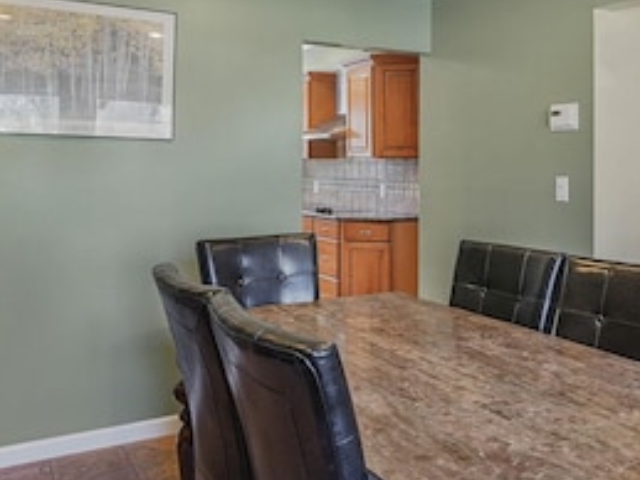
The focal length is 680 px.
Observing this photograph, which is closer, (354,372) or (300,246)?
(354,372)

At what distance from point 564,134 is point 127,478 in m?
2.40

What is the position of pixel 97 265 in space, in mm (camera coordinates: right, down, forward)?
(-984, 99, 3262)

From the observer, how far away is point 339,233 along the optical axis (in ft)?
16.7

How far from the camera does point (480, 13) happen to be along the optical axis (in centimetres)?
348

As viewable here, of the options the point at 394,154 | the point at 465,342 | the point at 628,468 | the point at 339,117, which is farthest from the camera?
the point at 339,117

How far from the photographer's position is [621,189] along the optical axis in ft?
9.68

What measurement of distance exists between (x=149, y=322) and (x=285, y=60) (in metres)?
1.45

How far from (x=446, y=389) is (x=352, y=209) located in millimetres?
4483

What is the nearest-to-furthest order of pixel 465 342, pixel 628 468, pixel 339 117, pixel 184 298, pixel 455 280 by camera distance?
1. pixel 628 468
2. pixel 184 298
3. pixel 465 342
4. pixel 455 280
5. pixel 339 117

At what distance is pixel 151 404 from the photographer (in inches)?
135

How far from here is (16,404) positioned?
319 cm

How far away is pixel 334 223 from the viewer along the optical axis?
203 inches

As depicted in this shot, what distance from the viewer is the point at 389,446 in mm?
1318

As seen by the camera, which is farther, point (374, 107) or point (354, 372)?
point (374, 107)

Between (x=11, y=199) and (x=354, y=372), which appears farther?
(x=11, y=199)

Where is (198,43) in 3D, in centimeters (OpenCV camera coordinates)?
(-57, -97, 333)

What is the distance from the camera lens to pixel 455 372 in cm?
176

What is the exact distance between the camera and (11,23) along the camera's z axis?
2.98 m

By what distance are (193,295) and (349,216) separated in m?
3.62

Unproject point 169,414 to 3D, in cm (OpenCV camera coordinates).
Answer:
(-69, 81, 349)

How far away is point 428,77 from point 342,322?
2.15 metres

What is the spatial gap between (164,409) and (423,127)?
2.10 meters
